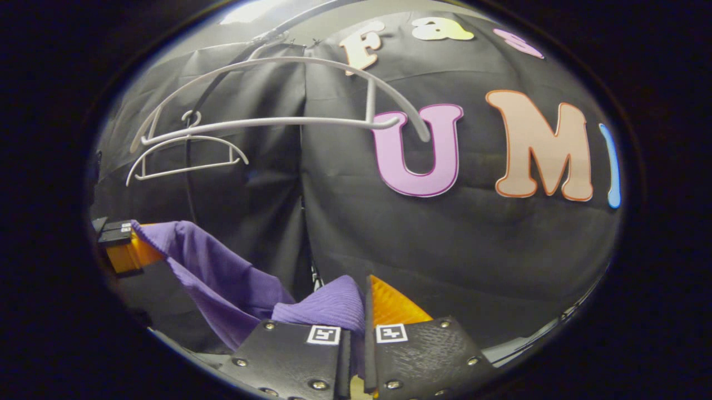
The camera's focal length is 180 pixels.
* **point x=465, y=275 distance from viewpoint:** 43.1 cm.
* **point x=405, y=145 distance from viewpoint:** 49.8 cm.
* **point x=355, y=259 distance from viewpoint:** 68.0 cm.
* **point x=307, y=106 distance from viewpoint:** 65.7 cm.
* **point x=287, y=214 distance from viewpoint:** 73.1 cm.
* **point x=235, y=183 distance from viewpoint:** 52.1 cm.
